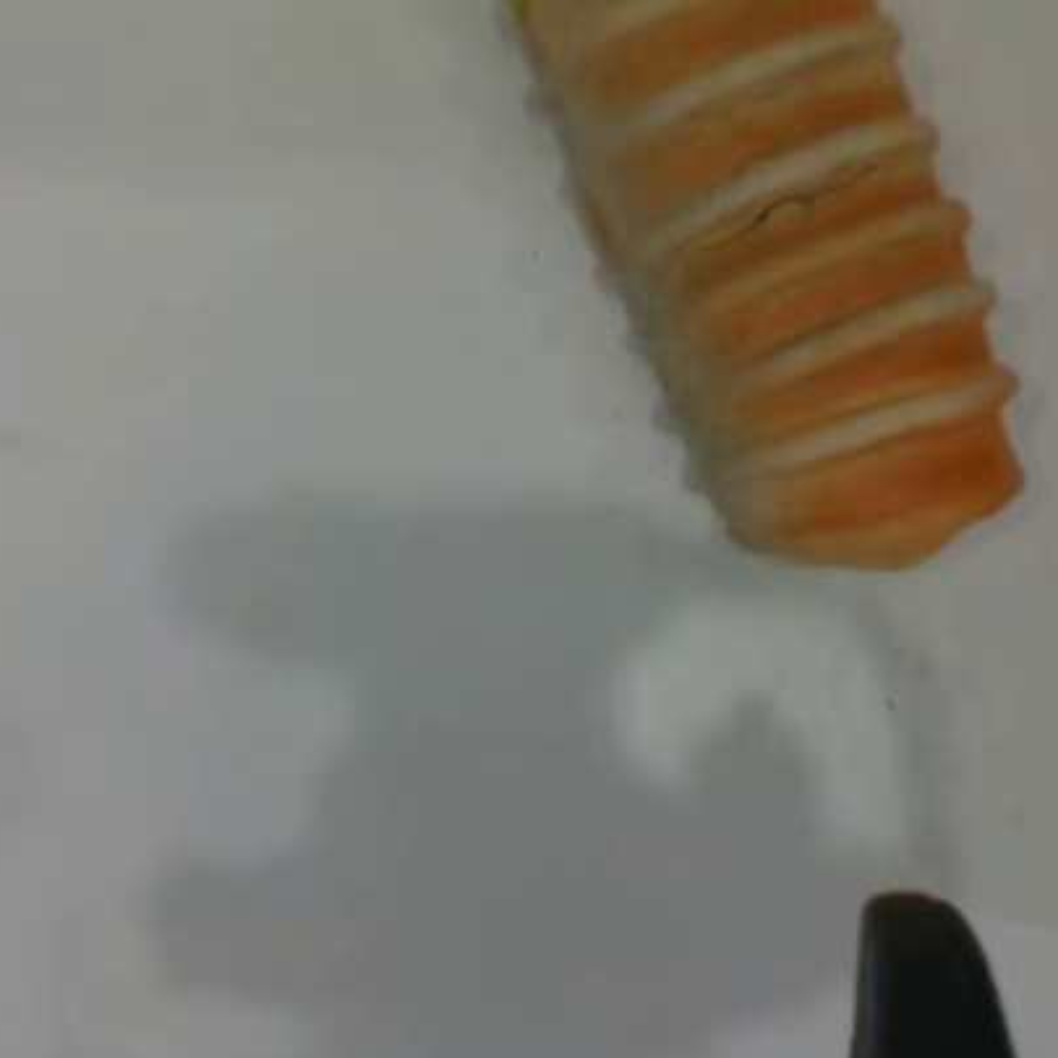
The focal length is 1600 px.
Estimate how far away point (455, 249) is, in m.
0.307
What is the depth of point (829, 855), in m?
0.310
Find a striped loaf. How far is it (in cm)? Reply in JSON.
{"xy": [753, 155], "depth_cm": 26.0}
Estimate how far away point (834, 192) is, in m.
0.263
